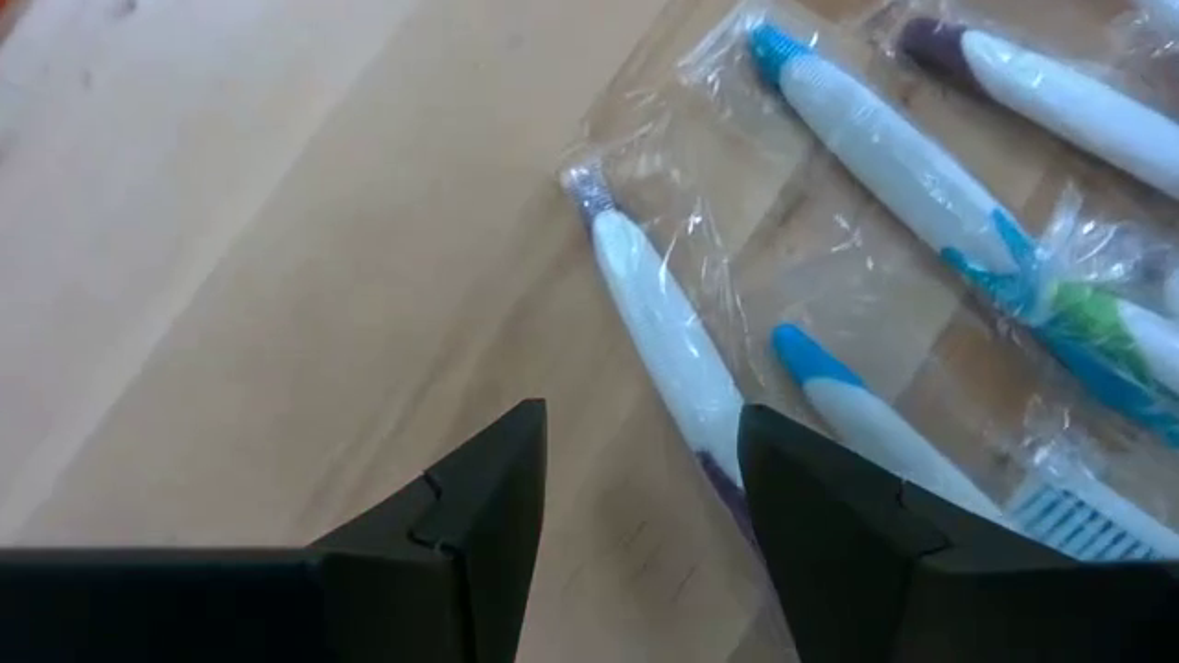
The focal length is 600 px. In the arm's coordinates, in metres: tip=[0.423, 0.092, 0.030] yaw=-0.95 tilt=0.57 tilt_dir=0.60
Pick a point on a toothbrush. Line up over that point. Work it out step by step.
Toothbrush: at (1041, 89)
Where the gripper would land: (641, 445)
Gap right in the picture ≈ 0.087 m
Gap up in the picture ≈ 0.075 m
Picture right, in the arm's axes = (cos(yaw), sin(yaw)) = (cos(-0.95), sin(-0.95)) = (0.582, -0.813)
Picture up, in the arm's axes = (-sin(yaw), cos(yaw)) = (0.813, 0.582)
Move = gap right * picture right + gap up * picture up = 0.087 * (0.582, -0.813) + 0.075 * (0.813, 0.582) = (0.112, -0.027) m
Target = tip + move = (0.423, 0.092) + (0.112, -0.027) = (0.535, 0.065) m
Length of the move = sqrt(0.112^2 + (-0.027)^2) = 0.115 m
Already lined up (within 0.02 m)? 0.115 >= 0.02, so no
